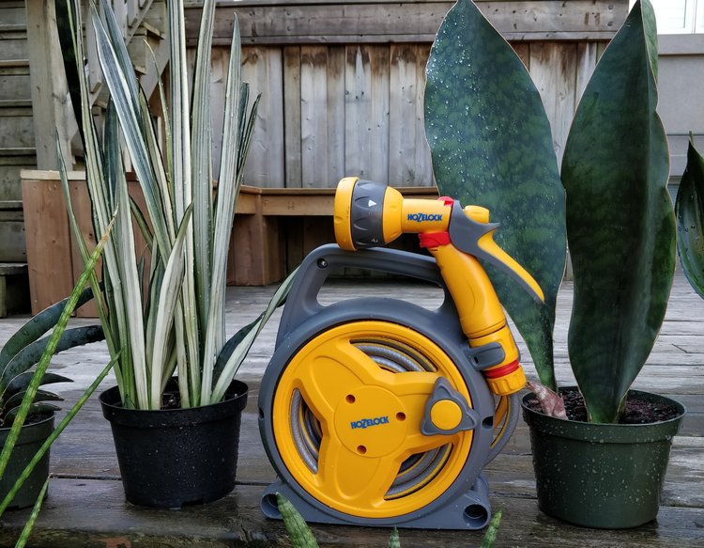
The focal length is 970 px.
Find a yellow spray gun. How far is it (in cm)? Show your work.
Position in the image: (451, 256)
Edge pixels: (349, 177), (524, 376)
Size in the image = sqrt((524 - 349)**2 + (376 - 177)**2) = 265 px
Actual size ~ 24.5 cm
Depth = focal length * actual size / size in the image = 970 * 24.5 / 265 = 89.7 cm
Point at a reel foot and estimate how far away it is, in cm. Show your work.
Position in the image: (435, 519)
Edge pixels: (260, 506), (489, 513)
Size in the image = sqrt((489 - 260)**2 + (513 - 506)**2) = 229 px
Actual size ~ 22.2 cm
Depth = focal length * actual size / size in the image = 970 * 22.2 / 229 = 94.0 cm
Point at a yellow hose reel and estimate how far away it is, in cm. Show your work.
Position in the image: (394, 372)
Edge pixels: (366, 524), (425, 200)
Size in the image = sqrt((425 - 366)**2 + (524 - 200)**2) = 329 px
Actual size ~ 31.7 cm
Depth = focal length * actual size / size in the image = 970 * 31.7 / 329 = 93.5 cm
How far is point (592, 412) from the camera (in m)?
0.944
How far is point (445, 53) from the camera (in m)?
0.947
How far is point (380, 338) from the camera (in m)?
0.941
